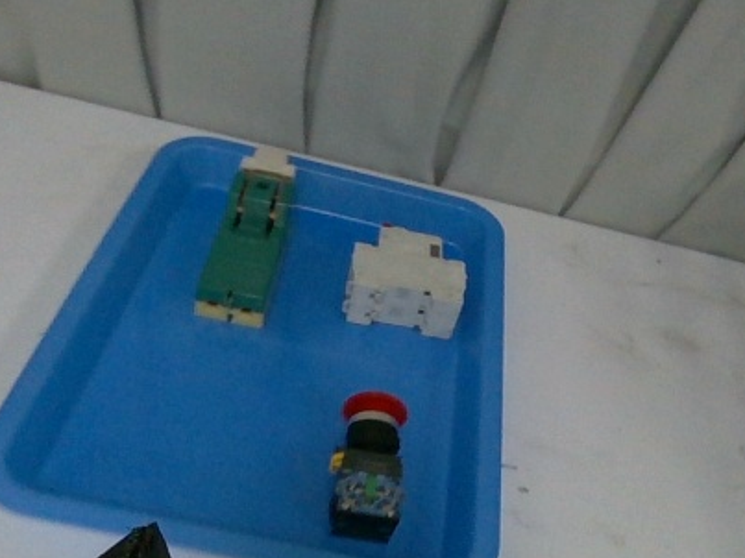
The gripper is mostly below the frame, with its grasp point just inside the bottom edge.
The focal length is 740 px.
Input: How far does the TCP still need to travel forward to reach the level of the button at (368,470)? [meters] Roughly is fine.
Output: Approximately 0.23 m.
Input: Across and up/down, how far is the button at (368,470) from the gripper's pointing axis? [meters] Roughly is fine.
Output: The sideways and vertical offset from the gripper's axis to the button at (368,470) is 0.02 m to the left and 0.16 m down.
